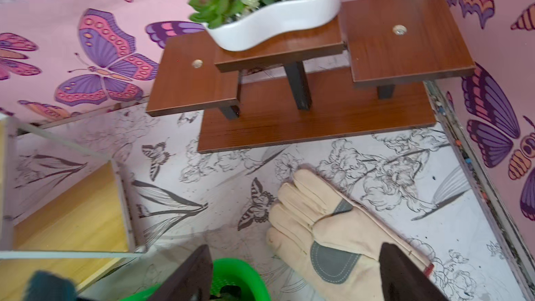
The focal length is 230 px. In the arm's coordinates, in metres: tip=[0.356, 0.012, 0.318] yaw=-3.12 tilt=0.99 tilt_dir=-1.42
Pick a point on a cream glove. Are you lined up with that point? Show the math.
Cream glove: at (324, 236)
Going straight down, the gripper lands at: (334, 266)
Offset right in the picture ≈ -0.013 m
Offset up in the picture ≈ 0.038 m
Picture right, in the arm's axes = (cos(yaw), sin(yaw)) = (cos(-3.12), sin(-3.12)) = (-1.000, -0.022)
Picture up, in the arm's axes = (-sin(yaw), cos(yaw)) = (0.022, -1.000)
Move = offset right × picture right + offset up × picture up = -0.013 × (-1.000, -0.022) + 0.038 × (0.022, -1.000) = (0.014, -0.038) m
Target = tip + move = (0.356, 0.012) + (0.014, -0.038) = (0.370, -0.026) m
Distance to move = √(0.014² + (-0.038)²) = 0.040 m
Lined up (within 0.02 m)? 0.040 ≥ 0.02, so no
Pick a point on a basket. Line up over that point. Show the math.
Basket: at (233, 271)
Going straight down, the gripper lands at: (334, 266)
Offset right in the picture ≈ -0.129 m
Offset up in the picture ≈ -0.008 m
Picture right, in the arm's axes = (cos(yaw), sin(yaw)) = (cos(-3.12), sin(-3.12)) = (-1.000, -0.022)
Picture up, in the arm's axes = (-sin(yaw), cos(yaw)) = (0.022, -1.000)
Move = offset right × picture right + offset up × picture up = -0.129 × (-1.000, -0.022) + (-0.008) × (0.022, -1.000) = (0.129, 0.011) m
Target = tip + move = (0.356, 0.012) + (0.129, 0.011) = (0.485, 0.023) m
Distance to move = √(0.129² + 0.011²) = 0.129 m
Lined up already (within 0.02 m)? 0.129 ≥ 0.02, so no
